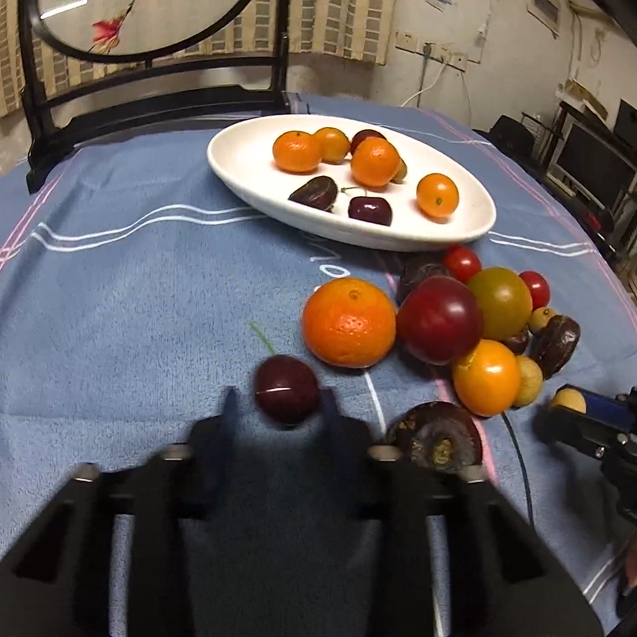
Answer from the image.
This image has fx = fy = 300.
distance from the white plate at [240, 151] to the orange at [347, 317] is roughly 210 millimeters
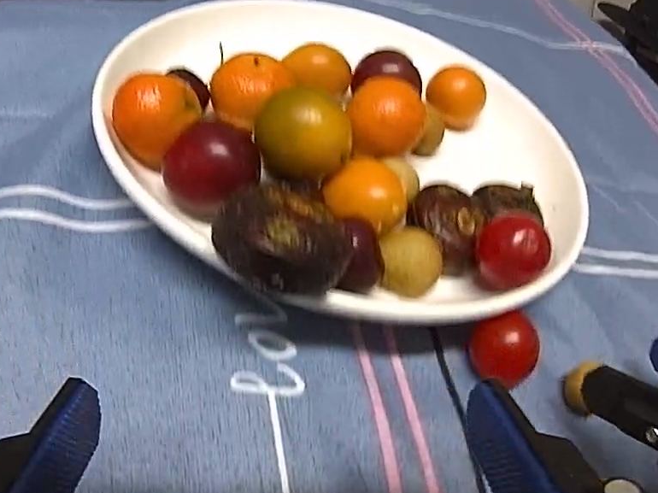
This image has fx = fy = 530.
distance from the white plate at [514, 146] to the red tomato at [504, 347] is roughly 158 millimeters
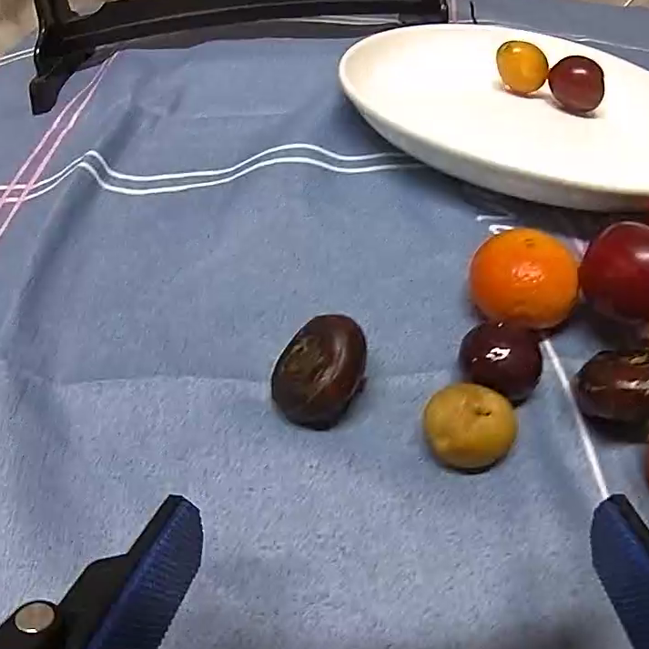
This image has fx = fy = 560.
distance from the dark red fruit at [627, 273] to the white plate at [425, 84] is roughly 241 millimeters
